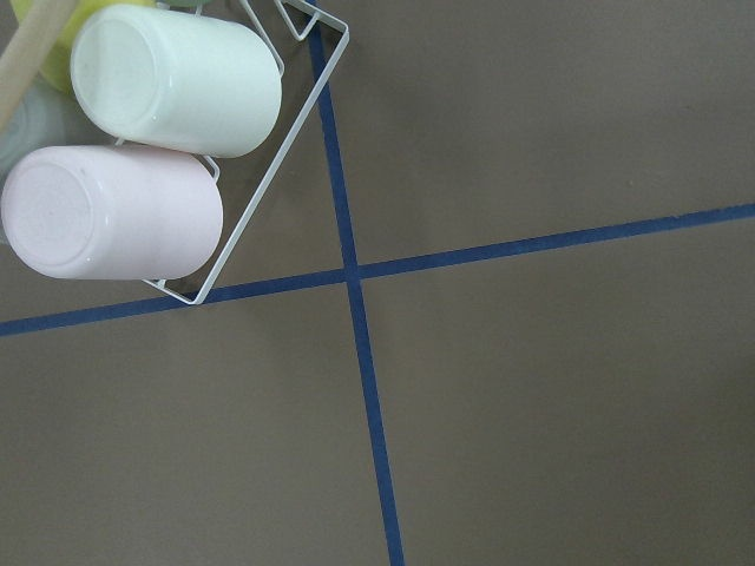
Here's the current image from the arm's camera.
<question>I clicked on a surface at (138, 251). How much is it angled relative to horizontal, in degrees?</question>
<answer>76°</answer>
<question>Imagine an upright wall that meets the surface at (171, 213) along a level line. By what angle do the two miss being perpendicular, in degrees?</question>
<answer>70°</answer>
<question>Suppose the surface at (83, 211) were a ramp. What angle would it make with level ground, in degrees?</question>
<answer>11°</answer>
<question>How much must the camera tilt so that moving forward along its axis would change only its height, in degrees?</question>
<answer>3°</answer>
